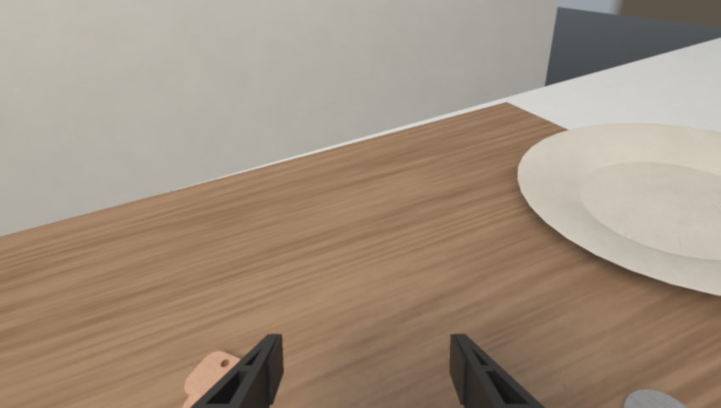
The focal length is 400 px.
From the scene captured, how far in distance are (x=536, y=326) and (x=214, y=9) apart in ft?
1.80

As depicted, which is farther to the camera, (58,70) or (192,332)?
(58,70)

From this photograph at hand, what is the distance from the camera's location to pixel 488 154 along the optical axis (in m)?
0.31

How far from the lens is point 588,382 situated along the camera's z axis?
0.503 feet

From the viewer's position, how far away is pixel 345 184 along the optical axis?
0.29 m

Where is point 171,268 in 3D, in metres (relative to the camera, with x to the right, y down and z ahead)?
(-0.111, 0.038, 0.234)

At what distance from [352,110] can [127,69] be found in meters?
0.34

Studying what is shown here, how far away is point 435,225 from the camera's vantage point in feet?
0.79

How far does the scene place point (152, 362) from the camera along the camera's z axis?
18.1 centimetres

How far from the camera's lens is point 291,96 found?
633 mm

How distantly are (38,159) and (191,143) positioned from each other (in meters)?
0.19

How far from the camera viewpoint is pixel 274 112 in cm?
63.5

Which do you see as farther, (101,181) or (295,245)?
(101,181)

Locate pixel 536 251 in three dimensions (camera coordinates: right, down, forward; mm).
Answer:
(95, 25, 215)

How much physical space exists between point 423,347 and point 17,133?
0.60 m

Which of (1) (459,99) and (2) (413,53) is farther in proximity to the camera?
(1) (459,99)

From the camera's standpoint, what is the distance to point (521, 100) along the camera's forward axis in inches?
15.42
